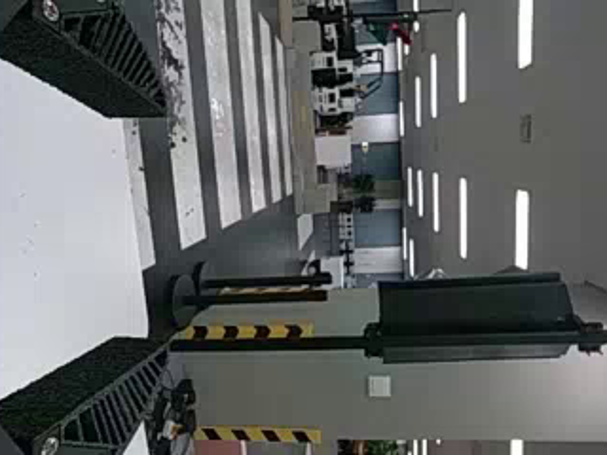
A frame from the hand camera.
Operator: How far from the camera would you say the spot at 368,181 is?
A. 18.14 metres
B. 35.93 metres
C. 12.89 metres
D. 25.53 metres
Robot: C
Operator: From the camera's point of view, is the spot at 2,264 or the spot at 306,421 farther away?
A. the spot at 306,421
B. the spot at 2,264
Robot: A
Operator: quick check: the spot at 198,36 or the spot at 283,114 closer to cam?
A. the spot at 283,114
B. the spot at 198,36
Robot: B
Operator: From the viewpoint of this shot, is the spot at 568,302 under 0.9 metres away?
A. No
B. Yes
Robot: A
Operator: how far away is the spot at 376,378 from the camera in this shot
A. 1.46 metres
B. 6.28 metres
C. 2.38 metres
D. 3.86 metres
Robot: C
